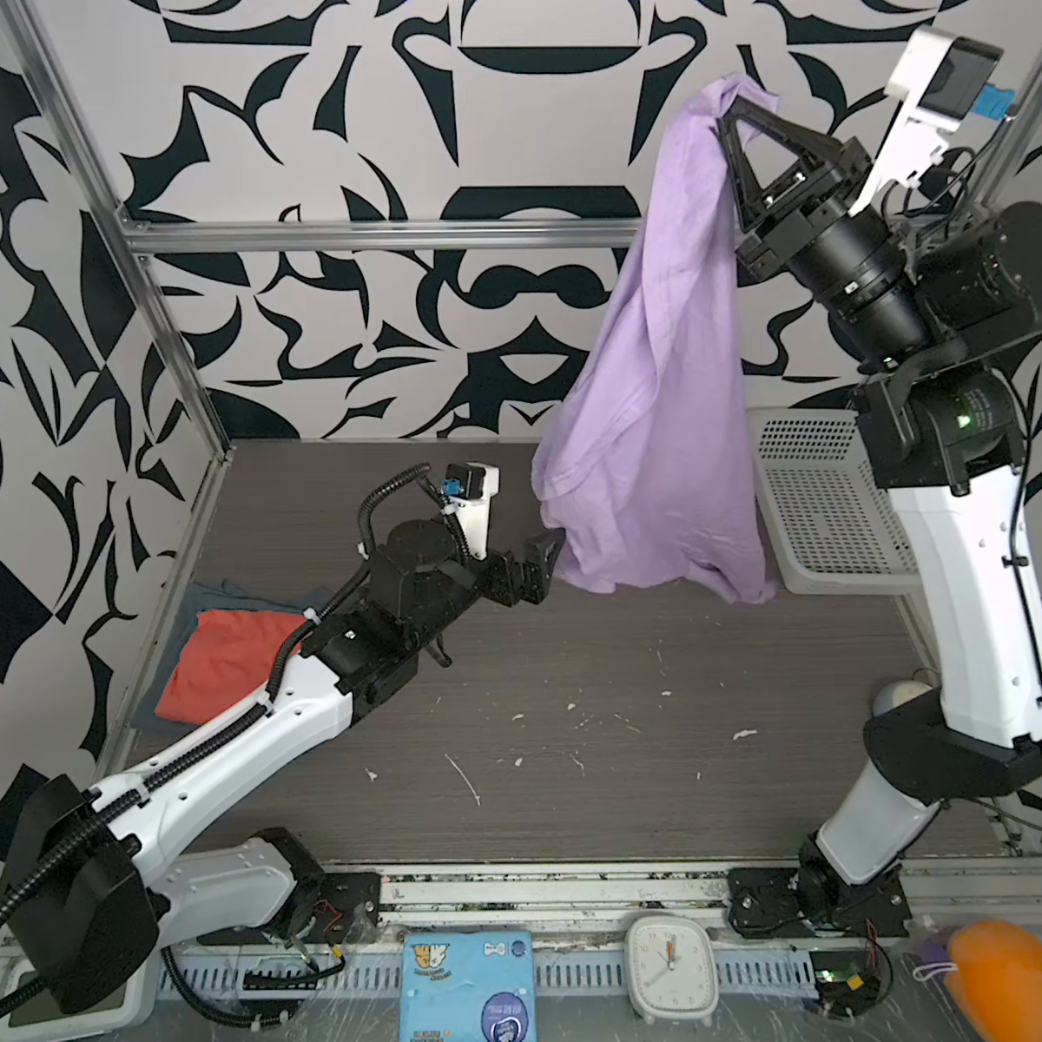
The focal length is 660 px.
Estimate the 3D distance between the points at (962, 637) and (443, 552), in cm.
37.8
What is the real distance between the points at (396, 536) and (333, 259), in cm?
62.1
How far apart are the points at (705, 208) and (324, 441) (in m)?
0.976
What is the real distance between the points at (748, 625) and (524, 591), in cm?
43.9
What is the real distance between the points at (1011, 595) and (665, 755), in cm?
54.4
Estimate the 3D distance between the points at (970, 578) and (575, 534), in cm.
35.5
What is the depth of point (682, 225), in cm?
45.3
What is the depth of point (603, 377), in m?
0.529
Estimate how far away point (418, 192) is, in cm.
92.7
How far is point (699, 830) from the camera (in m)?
0.809
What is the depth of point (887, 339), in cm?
42.3
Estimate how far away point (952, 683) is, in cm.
45.5
